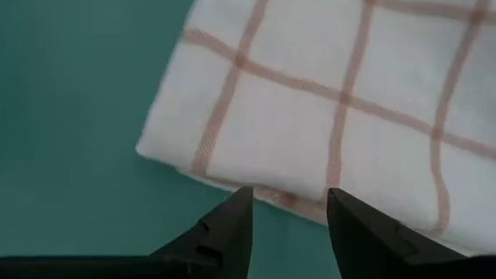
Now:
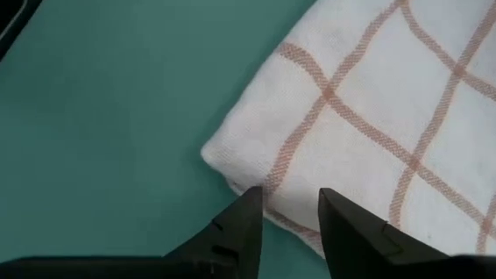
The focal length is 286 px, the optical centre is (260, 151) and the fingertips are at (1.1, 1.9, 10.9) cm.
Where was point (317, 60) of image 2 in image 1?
[218, 36]
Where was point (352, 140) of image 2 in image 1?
[278, 96]
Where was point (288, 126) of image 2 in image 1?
[209, 102]
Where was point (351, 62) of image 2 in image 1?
[254, 25]
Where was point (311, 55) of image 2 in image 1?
[210, 34]
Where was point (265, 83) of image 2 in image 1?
[177, 72]
